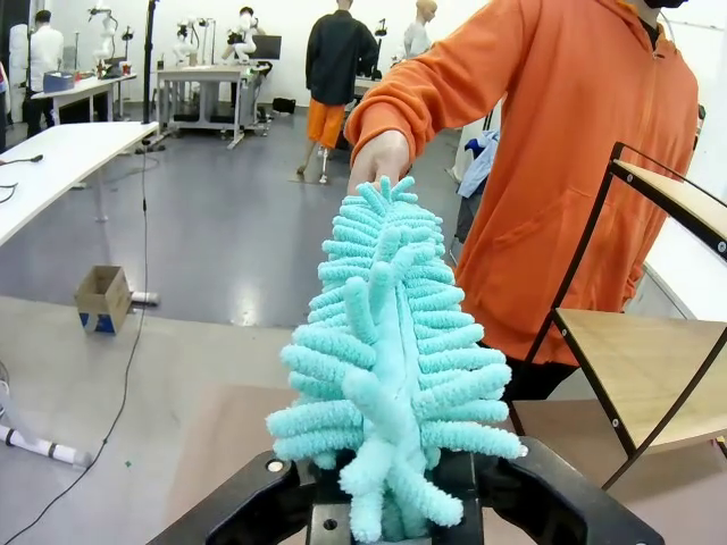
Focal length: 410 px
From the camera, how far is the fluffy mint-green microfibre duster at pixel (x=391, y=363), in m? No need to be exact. 0.11 m
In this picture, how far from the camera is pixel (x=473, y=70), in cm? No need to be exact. 51 cm
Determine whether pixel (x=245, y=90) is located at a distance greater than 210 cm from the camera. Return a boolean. True
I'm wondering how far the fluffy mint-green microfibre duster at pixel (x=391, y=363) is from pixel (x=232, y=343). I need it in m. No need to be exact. 1.76 m
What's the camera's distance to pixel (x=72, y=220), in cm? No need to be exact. 239 cm
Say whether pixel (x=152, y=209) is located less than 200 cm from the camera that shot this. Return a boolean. False
